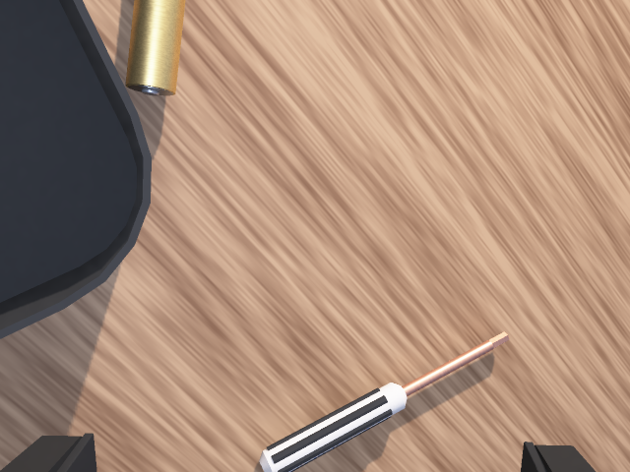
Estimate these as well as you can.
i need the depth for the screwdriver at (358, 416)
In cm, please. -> 26.8 cm
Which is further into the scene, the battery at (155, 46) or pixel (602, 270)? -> Pixel (602, 270)
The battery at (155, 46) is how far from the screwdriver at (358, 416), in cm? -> 17.3 cm
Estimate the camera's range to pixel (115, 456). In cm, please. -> 25.2 cm
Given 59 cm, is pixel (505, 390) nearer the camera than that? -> Yes
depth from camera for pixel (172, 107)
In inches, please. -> 9.8 in
